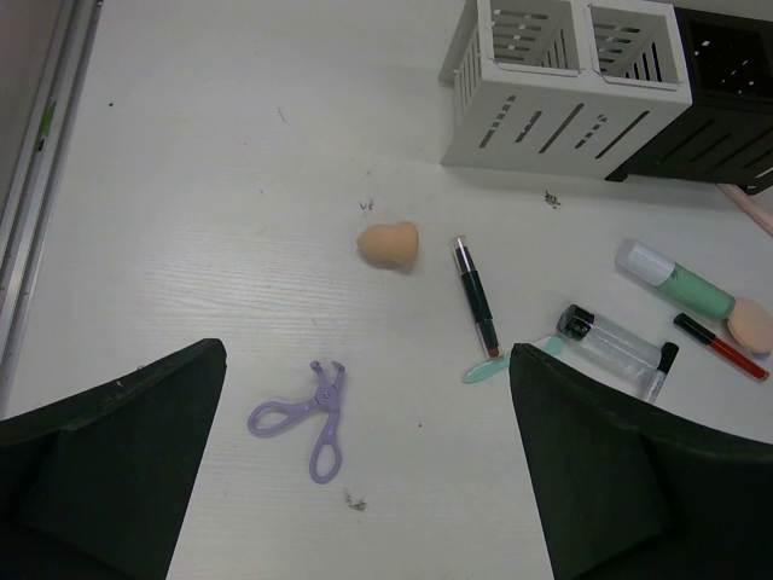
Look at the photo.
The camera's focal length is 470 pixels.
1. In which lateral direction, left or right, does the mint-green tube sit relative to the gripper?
right
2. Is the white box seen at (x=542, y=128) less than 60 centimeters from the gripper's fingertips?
yep
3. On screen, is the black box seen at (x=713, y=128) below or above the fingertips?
above
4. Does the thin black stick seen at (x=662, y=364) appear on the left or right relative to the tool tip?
right
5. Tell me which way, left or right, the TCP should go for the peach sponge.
right
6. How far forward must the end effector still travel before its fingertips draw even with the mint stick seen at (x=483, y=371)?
14.0 centimeters
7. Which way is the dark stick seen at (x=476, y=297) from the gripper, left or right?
right
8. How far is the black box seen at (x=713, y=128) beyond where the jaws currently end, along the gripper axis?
30.7 centimeters
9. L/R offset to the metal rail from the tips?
left 30.8 centimeters
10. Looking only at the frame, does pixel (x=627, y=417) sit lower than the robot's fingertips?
yep
